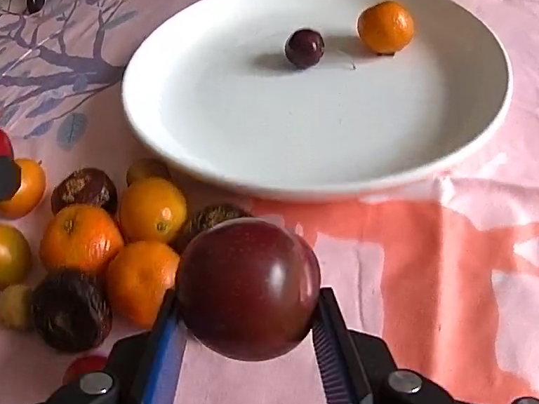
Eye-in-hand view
Which way should the white plate at 187,125 slide to reach the nearer side edge of the photo, right or left?
=> left
If you scatter-plot the objects' pixel coordinates on matplotlib's default y-up axes without inverting them, which of the dark red plum at 250,288 or the mandarin at 386,28 is plotted lower?
=> the mandarin
If the dark red plum at 250,288 gets picked up only if it is not closer to the camera than the mandarin at 386,28, does the dark red plum at 250,288 get picked up?
=> no
A box must be placed so both the mandarin at 386,28 and the dark red plum at 250,288 are to its left in the image. Which one should it sit just beside, the dark red plum at 250,288 or the mandarin at 386,28?
=> the mandarin
Is the horizontal gap from the white plate at 187,125 to the right edge bigger than half the image width?
=> yes
For a vector drawn from the dark red plum at 250,288 to the mandarin at 386,28 in image coordinates, does its horizontal component point right or left?
=> right
